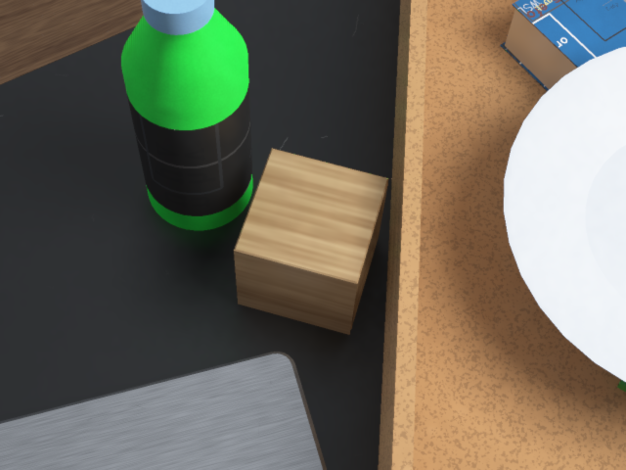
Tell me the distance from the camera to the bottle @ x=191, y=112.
About 17.7 in
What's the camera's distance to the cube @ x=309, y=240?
About 18.7 in
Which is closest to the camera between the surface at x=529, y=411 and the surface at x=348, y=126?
The surface at x=529, y=411
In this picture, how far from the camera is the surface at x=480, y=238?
About 21.3 in
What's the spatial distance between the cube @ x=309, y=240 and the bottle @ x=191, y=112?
About 3.1 in
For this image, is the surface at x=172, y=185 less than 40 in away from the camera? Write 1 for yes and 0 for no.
1
